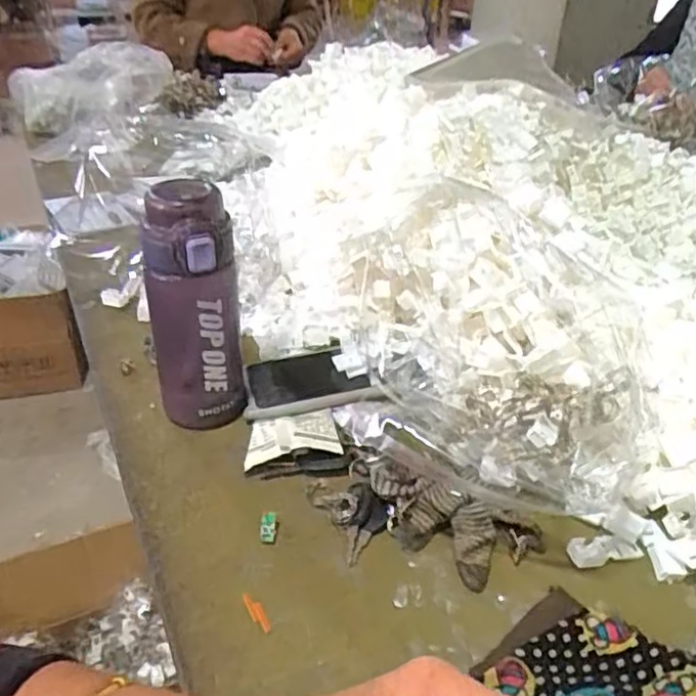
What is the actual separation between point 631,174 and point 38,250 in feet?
4.490

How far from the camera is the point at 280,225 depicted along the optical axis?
79.2 cm

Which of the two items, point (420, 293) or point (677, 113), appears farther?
point (677, 113)

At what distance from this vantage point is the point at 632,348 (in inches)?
22.28

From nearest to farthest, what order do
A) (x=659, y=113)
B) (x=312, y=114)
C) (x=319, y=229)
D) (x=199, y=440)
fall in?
(x=199, y=440), (x=319, y=229), (x=659, y=113), (x=312, y=114)

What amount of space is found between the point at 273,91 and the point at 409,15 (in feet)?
1.766

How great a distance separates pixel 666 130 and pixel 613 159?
213 mm

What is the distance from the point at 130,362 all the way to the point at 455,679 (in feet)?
1.569

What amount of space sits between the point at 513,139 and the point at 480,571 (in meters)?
0.497

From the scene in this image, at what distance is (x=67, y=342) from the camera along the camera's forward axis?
155.4 cm

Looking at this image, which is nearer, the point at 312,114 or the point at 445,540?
the point at 445,540

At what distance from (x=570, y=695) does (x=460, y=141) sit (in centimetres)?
53.4

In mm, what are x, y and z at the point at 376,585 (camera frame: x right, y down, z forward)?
(19, 163, 447)

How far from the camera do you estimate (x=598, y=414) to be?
49.1cm

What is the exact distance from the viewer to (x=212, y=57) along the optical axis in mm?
1570

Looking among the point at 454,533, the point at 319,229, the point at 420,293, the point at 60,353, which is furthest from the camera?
the point at 60,353

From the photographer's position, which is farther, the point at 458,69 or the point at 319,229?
the point at 458,69

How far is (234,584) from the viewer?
1.431 feet

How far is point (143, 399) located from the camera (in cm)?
59.3

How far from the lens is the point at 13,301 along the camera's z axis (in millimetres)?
1479

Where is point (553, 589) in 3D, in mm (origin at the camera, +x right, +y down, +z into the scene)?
(142, 167, 451)

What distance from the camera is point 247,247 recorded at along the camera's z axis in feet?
2.153

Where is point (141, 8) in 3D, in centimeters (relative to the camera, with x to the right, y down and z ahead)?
(-54.9, -90.4, 173.3)
